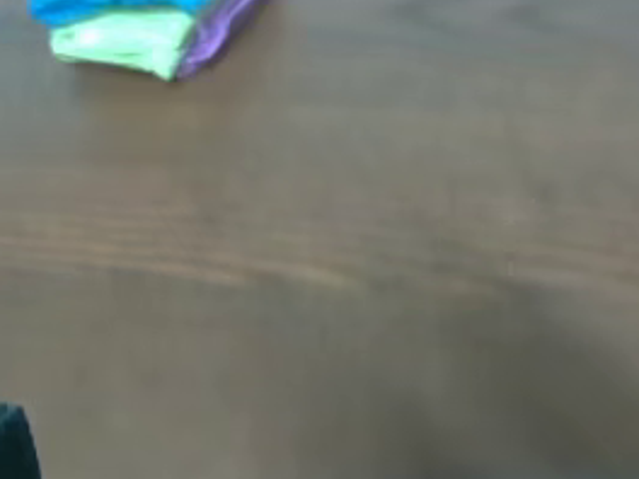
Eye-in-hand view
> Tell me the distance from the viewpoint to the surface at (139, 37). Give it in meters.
0.508 m
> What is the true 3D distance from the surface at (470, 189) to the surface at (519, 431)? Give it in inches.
5.9 in
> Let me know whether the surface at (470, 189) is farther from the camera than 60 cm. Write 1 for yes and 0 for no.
0
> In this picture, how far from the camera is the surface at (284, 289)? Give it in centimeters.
41.9 cm
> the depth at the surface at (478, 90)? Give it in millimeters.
506 mm
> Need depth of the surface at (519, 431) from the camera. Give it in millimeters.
354 mm
